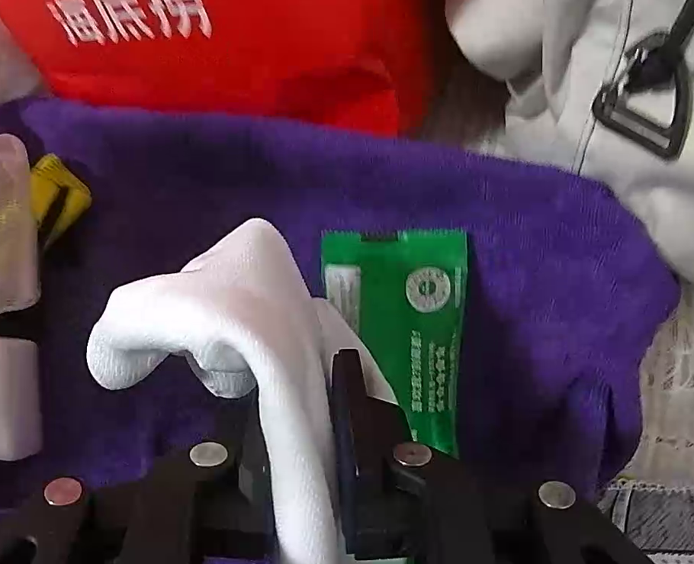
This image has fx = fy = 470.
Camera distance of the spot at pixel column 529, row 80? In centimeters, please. roughly 16.0 cm
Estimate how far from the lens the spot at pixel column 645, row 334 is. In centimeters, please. roughly 11.6 cm
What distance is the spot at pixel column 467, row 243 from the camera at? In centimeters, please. roughly 17.3 cm
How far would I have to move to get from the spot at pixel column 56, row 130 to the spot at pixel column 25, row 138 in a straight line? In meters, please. roughly 0.029 m
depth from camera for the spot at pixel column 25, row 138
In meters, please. roughly 0.227 m
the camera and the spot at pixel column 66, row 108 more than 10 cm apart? yep
